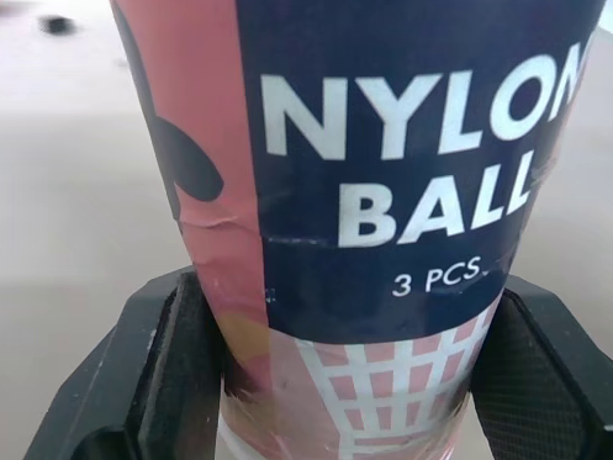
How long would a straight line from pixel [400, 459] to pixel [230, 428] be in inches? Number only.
1.3
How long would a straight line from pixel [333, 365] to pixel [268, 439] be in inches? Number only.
1.0
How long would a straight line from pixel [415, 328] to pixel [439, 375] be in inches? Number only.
0.5
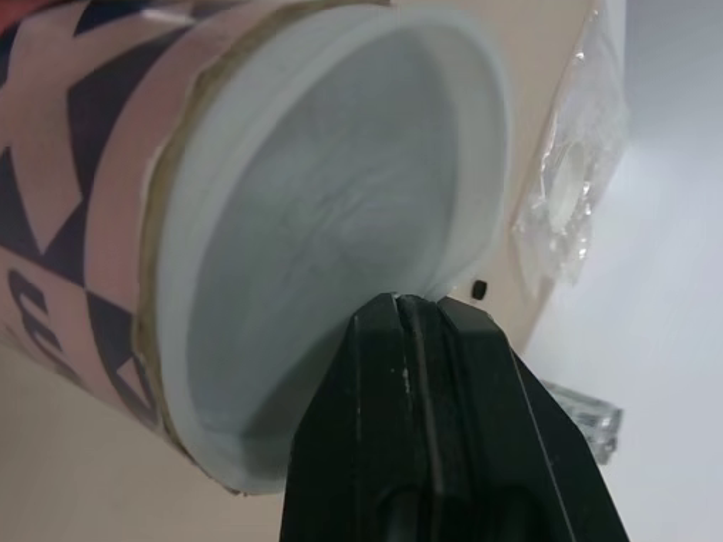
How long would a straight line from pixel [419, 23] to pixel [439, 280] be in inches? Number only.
2.0
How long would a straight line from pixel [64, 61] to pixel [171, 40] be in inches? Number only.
0.7
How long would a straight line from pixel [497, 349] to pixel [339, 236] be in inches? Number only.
1.3
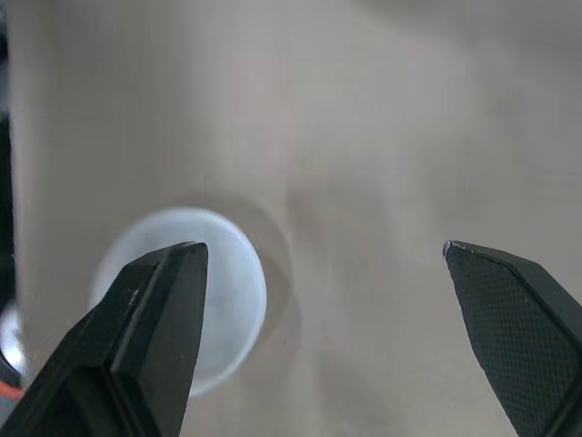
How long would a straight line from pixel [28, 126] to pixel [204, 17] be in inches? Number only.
3.6
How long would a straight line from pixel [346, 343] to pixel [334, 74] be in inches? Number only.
4.3
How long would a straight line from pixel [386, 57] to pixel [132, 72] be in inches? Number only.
4.4
